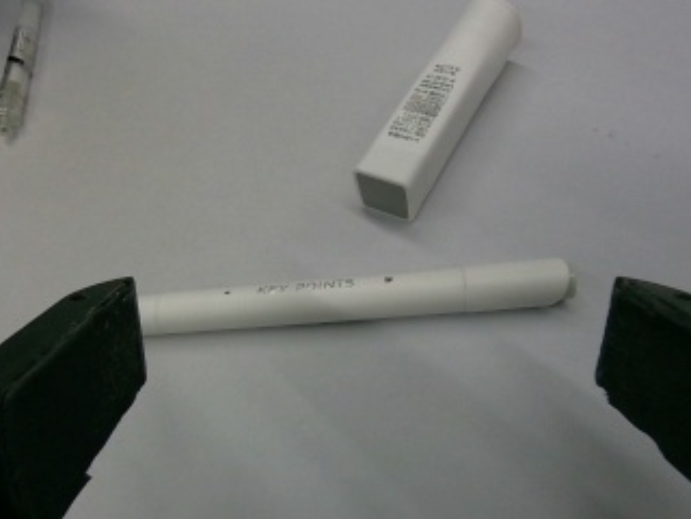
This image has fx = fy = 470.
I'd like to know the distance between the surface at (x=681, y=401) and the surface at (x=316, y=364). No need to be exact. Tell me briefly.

Close to 3 in.

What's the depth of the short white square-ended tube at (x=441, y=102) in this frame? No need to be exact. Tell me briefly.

6 in from the camera.

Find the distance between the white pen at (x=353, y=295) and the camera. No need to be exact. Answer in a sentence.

I'd estimate 5 in.

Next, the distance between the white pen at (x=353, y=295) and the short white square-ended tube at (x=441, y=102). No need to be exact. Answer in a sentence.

The distance is about 3 in.

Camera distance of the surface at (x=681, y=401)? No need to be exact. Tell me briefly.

About 3 in.

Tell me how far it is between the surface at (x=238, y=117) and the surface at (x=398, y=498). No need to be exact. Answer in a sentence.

That's roughly 6 in.

